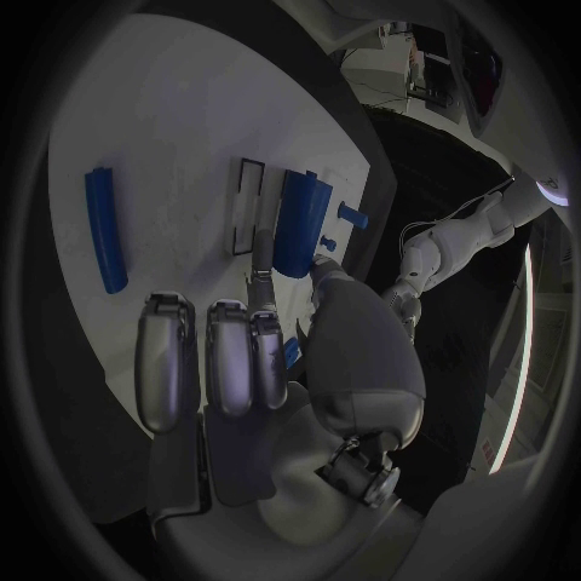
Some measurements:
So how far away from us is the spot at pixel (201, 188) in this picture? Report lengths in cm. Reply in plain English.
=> Somewhere near 8.9 cm.
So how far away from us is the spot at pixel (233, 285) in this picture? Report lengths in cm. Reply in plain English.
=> Somewhere near 14.5 cm.
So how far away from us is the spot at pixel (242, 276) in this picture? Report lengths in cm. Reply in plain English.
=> Somewhere near 14.9 cm.
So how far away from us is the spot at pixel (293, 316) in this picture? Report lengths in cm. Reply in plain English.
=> Somewhere near 26.2 cm.
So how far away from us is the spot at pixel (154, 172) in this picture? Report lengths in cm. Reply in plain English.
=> Somewhere near 6.3 cm.
